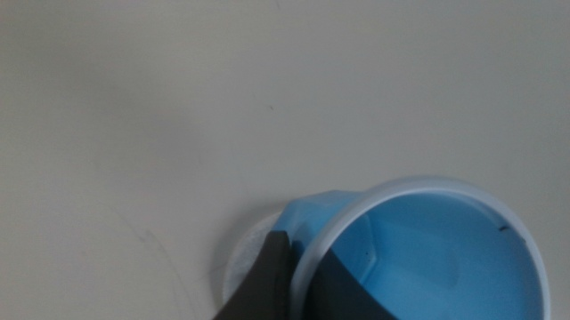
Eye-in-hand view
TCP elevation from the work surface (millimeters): 117
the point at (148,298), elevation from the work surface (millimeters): 0
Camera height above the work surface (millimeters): 236
